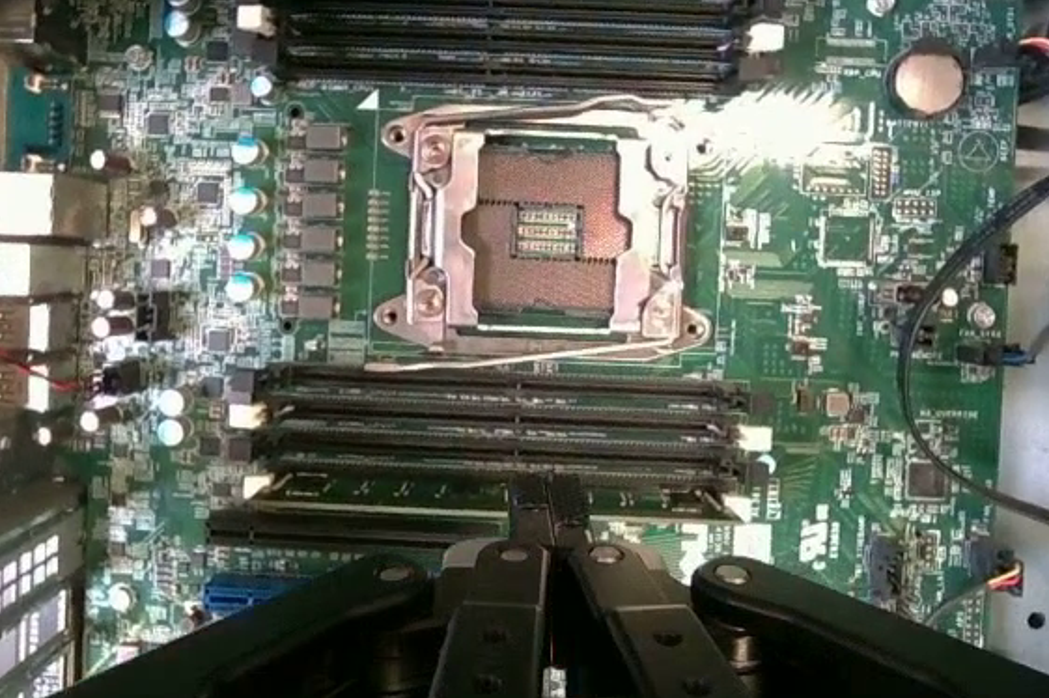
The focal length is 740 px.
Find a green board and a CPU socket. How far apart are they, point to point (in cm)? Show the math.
Green board: at (835, 200), depth ≈ 22.3 cm
CPU socket: at (549, 209), depth ≈ 22.3 cm
Offset across the image ≈ 8.7 cm
Depth offset = 22.3 - 22.3 = 0.0 cm
Total distance = √(offset across the image² + depth offset²) = √(8.7² + 0.0²) = 8.7 cm
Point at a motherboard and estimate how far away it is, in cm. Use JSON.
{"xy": [478, 211], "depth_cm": 22.3}
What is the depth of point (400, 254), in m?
0.227
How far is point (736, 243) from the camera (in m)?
0.223
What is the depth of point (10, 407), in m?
0.217
